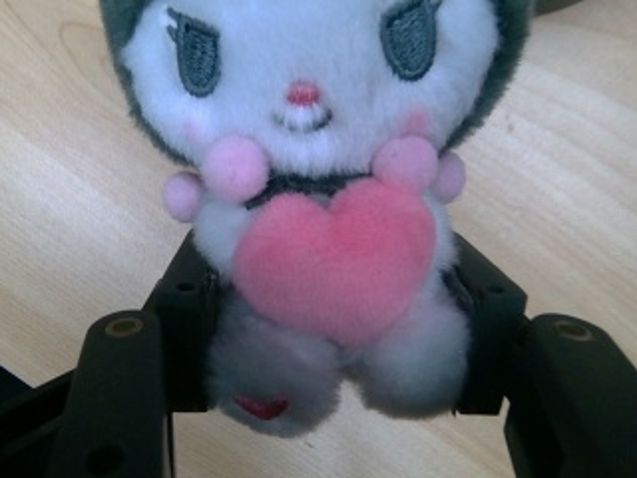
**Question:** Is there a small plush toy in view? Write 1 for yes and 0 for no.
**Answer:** 1

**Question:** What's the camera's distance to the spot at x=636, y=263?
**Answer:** I'd estimate 0.191 m.

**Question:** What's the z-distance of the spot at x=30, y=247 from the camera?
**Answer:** 0.178 m.

